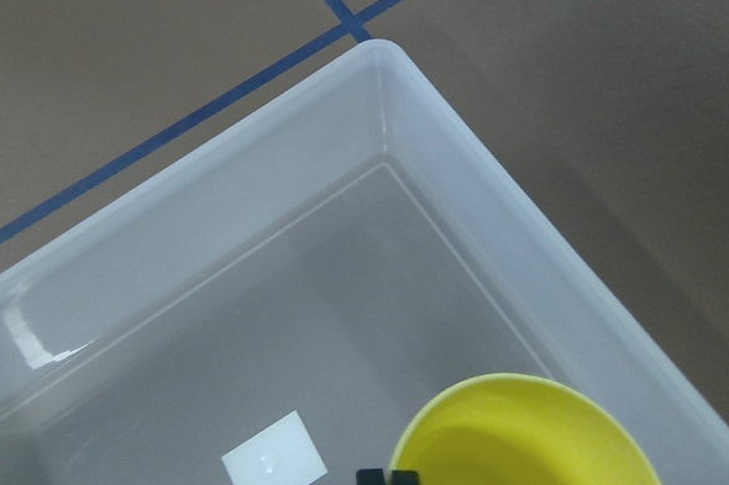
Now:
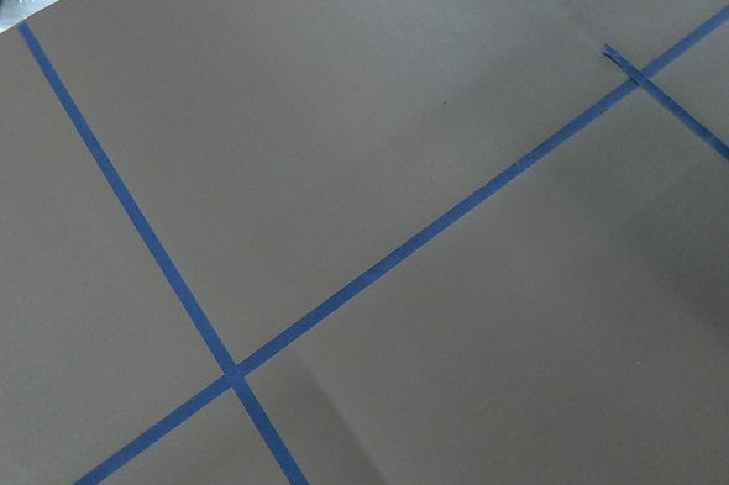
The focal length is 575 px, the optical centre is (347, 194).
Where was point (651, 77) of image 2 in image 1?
out of view
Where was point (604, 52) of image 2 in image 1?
out of view
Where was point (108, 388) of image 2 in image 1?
[220, 36]
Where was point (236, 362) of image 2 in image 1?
[352, 12]
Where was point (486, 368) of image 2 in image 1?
[621, 13]
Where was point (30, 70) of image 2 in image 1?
out of view
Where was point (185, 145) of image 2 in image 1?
out of view
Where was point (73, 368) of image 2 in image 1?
[184, 20]
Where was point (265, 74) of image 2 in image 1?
out of view
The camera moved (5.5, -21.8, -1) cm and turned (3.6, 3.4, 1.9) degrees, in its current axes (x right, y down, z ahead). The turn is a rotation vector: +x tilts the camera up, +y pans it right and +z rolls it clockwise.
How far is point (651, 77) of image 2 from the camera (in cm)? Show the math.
Same point in image 1: out of view, so can't triangulate
Depth ≈ 48.0 cm
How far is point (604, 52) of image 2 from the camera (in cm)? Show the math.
Same point in image 1: out of view, so can't triangulate
Depth ≈ 49.2 cm
